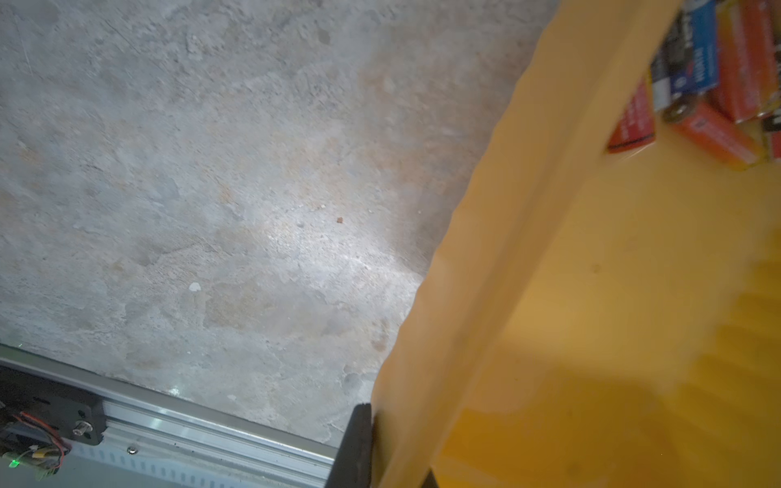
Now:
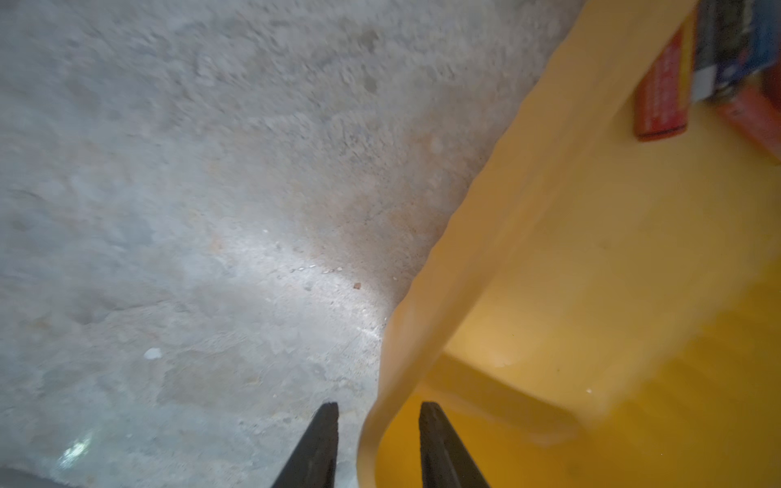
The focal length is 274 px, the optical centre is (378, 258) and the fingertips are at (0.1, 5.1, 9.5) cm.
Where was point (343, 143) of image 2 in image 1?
[310, 94]
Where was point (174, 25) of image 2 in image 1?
[165, 13]
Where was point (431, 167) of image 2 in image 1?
[387, 106]
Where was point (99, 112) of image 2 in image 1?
[126, 95]
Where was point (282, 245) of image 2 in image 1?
[275, 190]
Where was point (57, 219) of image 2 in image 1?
[113, 185]
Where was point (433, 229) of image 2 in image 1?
[396, 163]
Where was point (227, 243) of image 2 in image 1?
[233, 192]
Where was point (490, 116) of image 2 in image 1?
[433, 49]
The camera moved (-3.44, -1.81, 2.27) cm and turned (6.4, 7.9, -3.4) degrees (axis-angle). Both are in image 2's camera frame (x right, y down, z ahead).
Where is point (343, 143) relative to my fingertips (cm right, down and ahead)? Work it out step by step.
In image 1: (310, 94)
Lens distortion: small
Without the rotation = (310, 94) rotated by (-6.4, -7.9, 3.4) degrees = (283, 123)
Shift in x = 283 − 343 = -60 px
Pixels from centre = 283 − 378 = -95 px
Depth = (focal length × move right − pixels from centre × move ahead) ÷ shift = (274 × (-3.44) − (-95) × 2.27) ÷ (-60) = (-942.56 − (-215.65)) ÷ (-60) = -726.91 ÷ (-60) = 12.1 cm
Right of the camera ≈ -1.5 cm
Down from the camera ≈ -4.7 cm
From the fingertips = (right, down, depth) − fingertips = (-1.5, -4.7, 12.1) − (0.1, 5.1, 9.5) = (-1.6, -9.8, 2.6) cm
Would the fingertips close on that exact spot? no
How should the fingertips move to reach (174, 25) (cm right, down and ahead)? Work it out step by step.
In image 1: (165, 13)
Lens distortion: small
Without the rotation = (165, 13) rotated by (-6.4, -7.9, 3.4) degrees = (137, 26)
Shift in x = 137 − 174 = -37 px
Pixels from centre = 137 − 378 = -241 px
Depth = (focal length × move right − pixels from centre × move ahead) ÷ shift = (274 × (-3.44) − (-241) × 2.27) ÷ (-37) = (-942.56 − (-547.07)) ÷ (-37) = -395.49 ÷ (-37) = 10.7 cm
Right of the camera ≈ -7.9 cm
Down from the camera ≈ -8.5 cm
From the fingertips = (right, down, depth) − fingertips = (-7.9, -8.5, 10.7) − (0.1, 5.1, 9.5) = (-8.0, -13.6, 1.2) cm
Would the fingertips close on that exact spot? no
